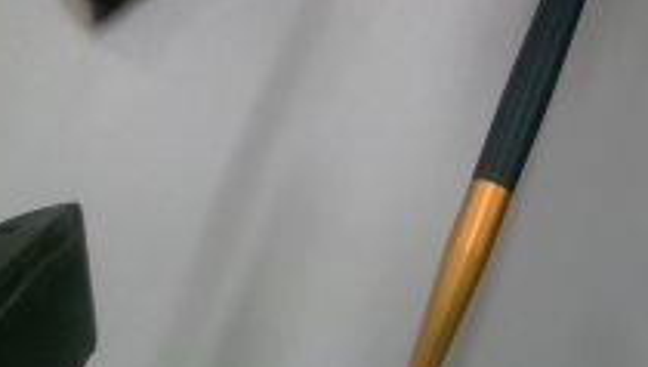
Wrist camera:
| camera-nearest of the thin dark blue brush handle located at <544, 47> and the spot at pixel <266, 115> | thin dark blue brush handle located at <544, 47> |
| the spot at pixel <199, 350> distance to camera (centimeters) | 17.2 |
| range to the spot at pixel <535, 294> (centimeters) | 18.9 |
